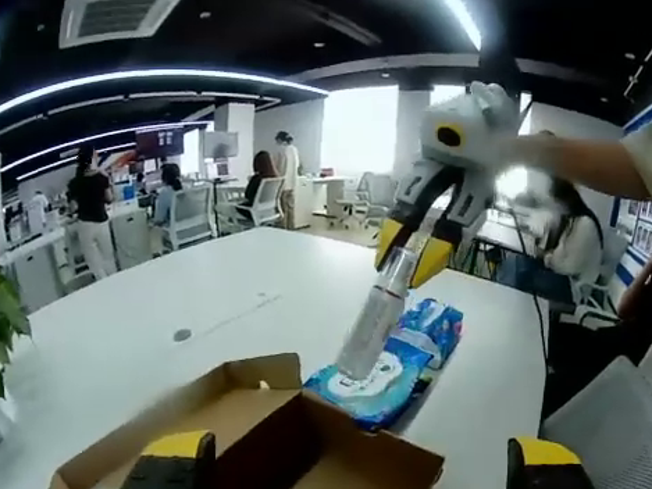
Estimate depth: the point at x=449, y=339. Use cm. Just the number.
44.3
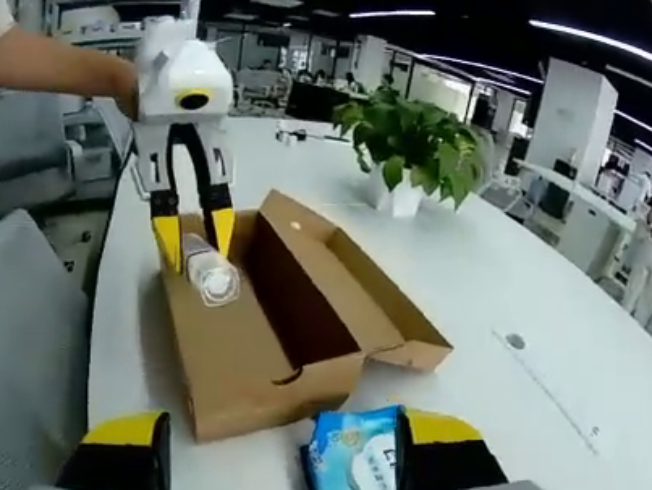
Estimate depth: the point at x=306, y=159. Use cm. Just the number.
113.6
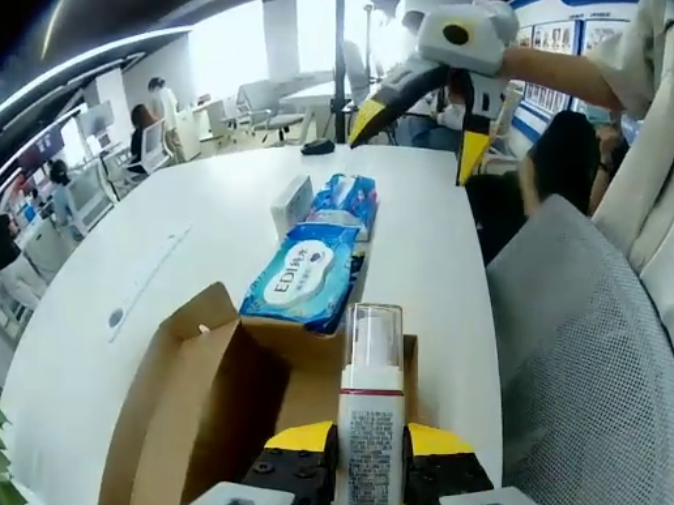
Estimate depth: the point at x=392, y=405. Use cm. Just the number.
9.5
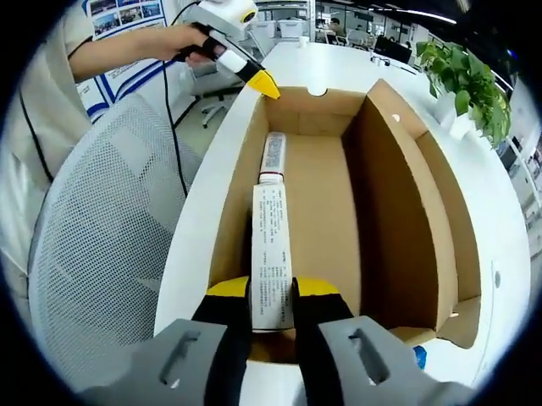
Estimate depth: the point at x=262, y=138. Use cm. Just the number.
22.7
